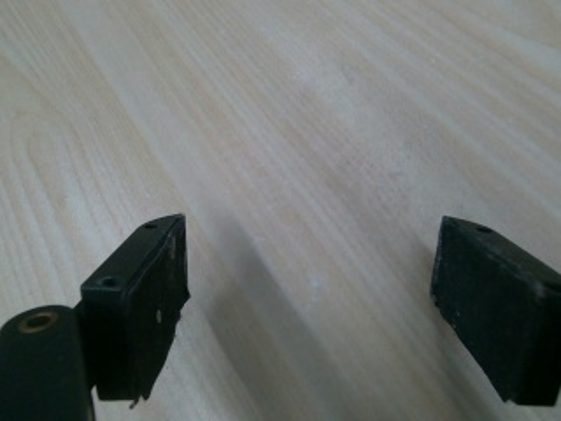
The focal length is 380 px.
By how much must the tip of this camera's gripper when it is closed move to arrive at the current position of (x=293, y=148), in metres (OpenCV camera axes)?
(-0.002, -0.027, 0.013)

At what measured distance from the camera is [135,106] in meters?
0.141

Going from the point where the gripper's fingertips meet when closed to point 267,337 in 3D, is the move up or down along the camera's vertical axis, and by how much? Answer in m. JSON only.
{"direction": "down", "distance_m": 0.030}

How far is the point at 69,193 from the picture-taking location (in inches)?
5.25

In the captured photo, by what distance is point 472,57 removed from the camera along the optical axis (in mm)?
126

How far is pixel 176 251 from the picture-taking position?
8.7 cm

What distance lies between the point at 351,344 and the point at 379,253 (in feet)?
0.088

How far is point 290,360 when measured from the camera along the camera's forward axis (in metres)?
0.106

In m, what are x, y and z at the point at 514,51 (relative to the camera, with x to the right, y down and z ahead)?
(0.076, -0.051, 0.124)

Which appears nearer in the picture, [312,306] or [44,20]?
[312,306]

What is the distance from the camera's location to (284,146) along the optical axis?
0.416 ft

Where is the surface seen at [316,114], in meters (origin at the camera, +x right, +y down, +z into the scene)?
(0.012, -0.032, 0.128)

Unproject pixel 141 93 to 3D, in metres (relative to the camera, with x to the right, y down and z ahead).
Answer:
(-0.053, -0.044, 0.142)

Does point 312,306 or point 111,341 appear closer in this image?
point 111,341

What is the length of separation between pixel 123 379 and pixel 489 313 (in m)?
0.068

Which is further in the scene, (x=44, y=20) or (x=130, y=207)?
(x=44, y=20)

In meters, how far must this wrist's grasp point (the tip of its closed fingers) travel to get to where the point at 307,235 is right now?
0.004

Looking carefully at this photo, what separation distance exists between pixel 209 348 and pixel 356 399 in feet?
0.141

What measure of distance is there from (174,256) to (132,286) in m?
0.021

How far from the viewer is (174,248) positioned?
0.281 feet

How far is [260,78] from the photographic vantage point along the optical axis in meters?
0.136

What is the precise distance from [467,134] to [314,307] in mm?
71

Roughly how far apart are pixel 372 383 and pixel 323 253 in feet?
0.122

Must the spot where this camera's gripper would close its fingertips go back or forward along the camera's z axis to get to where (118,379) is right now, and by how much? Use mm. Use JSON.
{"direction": "back", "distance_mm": 46}

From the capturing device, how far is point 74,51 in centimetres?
15.4

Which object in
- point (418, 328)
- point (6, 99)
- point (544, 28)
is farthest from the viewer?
point (6, 99)

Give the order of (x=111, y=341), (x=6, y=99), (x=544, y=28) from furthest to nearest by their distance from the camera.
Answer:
(x=6, y=99)
(x=544, y=28)
(x=111, y=341)
